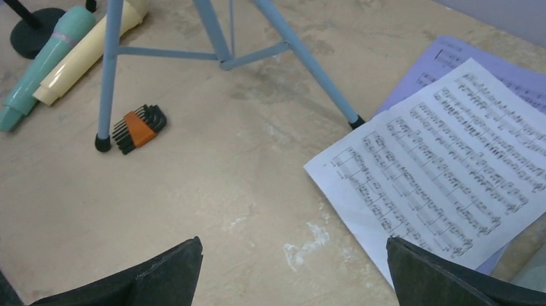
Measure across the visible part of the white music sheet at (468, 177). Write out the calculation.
Actual span ≈ 21.1 cm
Edge pixels: (409, 97), (512, 237)
Span in the image = √((512 − 409)² + (237 − 97)²) = 174 px
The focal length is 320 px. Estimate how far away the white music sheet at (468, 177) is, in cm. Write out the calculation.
Depth = focal length × actual span ÷ span in the image = 320 × 21.1 ÷ 174 = 38.8 cm
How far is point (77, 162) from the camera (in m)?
0.451
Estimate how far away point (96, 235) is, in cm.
40.3
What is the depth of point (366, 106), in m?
0.445
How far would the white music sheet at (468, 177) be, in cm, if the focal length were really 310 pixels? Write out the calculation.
Depth = focal length × actual span ÷ span in the image = 310 × 21.1 ÷ 174 = 37.6 cm
